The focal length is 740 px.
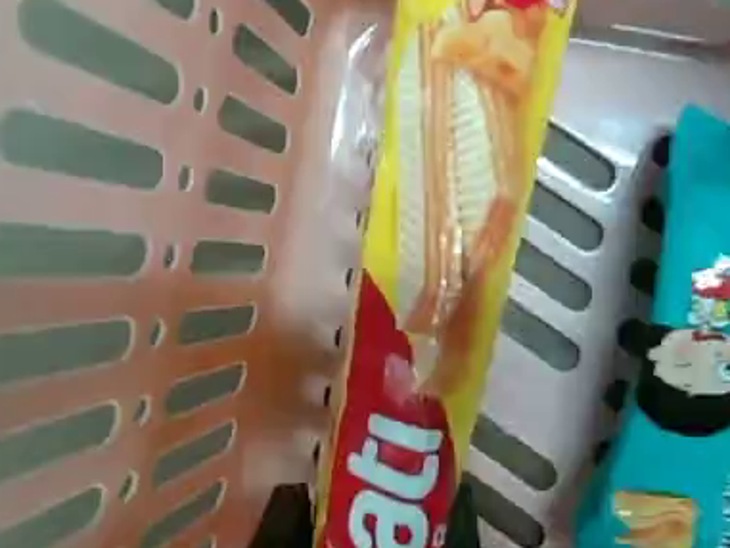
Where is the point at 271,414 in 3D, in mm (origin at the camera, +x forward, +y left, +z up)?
(227, 28, -42)

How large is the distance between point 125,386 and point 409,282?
0.230 ft

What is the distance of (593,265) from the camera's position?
0.703ft

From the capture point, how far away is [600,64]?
21.1cm

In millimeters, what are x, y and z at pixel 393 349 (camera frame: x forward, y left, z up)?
(115, -5, -12)

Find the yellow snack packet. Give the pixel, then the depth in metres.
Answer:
[466,119], 0.115 metres

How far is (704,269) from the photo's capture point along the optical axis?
0.180 metres

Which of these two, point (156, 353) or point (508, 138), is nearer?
point (508, 138)

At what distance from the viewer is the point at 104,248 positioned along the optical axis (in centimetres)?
13.6

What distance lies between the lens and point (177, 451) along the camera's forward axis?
0.595 ft

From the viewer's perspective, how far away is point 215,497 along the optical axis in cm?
21.0

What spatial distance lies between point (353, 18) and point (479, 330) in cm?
13.7

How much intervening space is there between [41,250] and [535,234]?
5.54 inches

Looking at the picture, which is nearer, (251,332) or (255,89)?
(255,89)

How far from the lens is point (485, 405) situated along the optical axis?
0.221 m

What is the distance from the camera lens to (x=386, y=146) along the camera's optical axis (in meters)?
0.118

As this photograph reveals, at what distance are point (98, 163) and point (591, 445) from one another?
158 millimetres

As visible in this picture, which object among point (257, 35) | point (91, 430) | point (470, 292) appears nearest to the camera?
point (470, 292)
